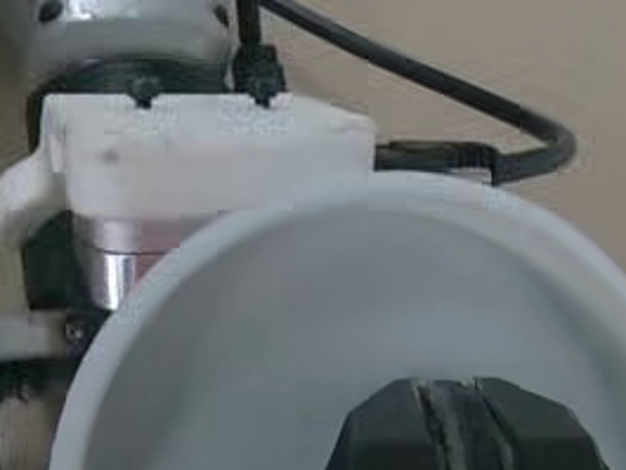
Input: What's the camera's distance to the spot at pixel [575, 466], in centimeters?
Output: The spot at pixel [575, 466] sits about 6.9 cm away.
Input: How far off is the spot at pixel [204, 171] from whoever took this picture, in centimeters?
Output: The spot at pixel [204, 171] sits about 12.8 cm away.
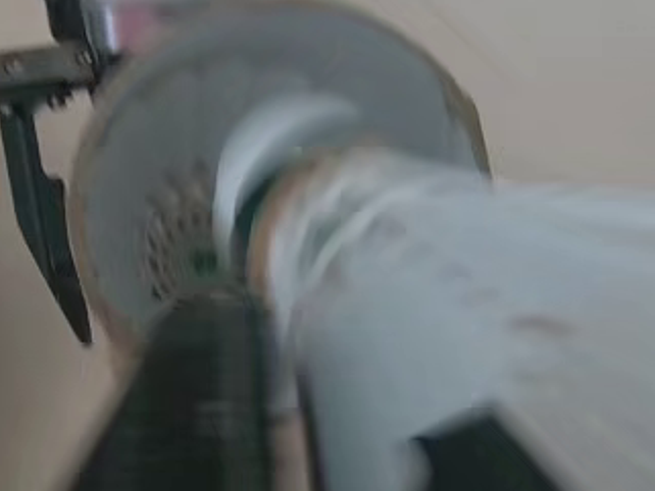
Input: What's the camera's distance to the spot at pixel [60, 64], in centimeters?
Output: The spot at pixel [60, 64] sits about 19.7 cm away.
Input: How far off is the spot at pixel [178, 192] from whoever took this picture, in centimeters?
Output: The spot at pixel [178, 192] sits about 12.1 cm away.
